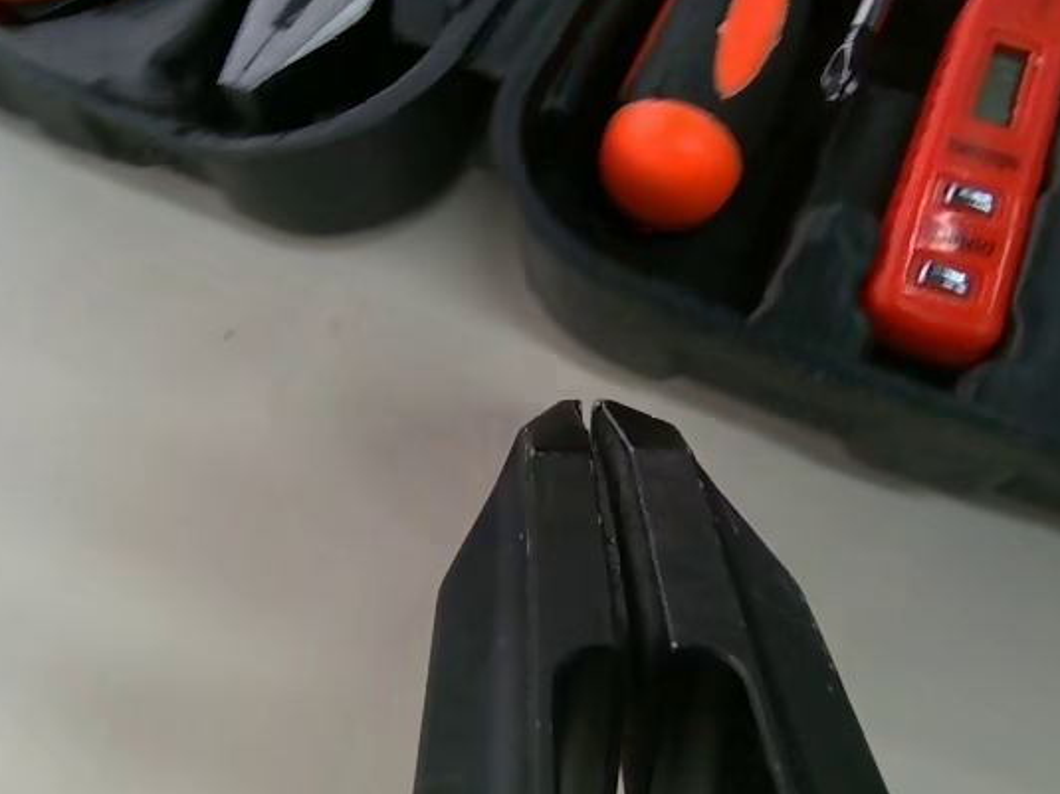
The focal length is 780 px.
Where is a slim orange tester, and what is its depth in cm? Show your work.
Location: (973, 151)
Edge pixels: (917, 115), (1048, 148)
Span in pixels = sqrt((1048 - 917)**2 + (148 - 115)**2) = 135 px
Physical span ~ 1.8 cm
Distance from the camera = focal length * physical span / span in pixels = 780 * 1.8 / 135 = 10.4 cm
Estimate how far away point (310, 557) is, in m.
0.11
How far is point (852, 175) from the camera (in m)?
0.12
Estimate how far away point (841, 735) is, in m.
0.06
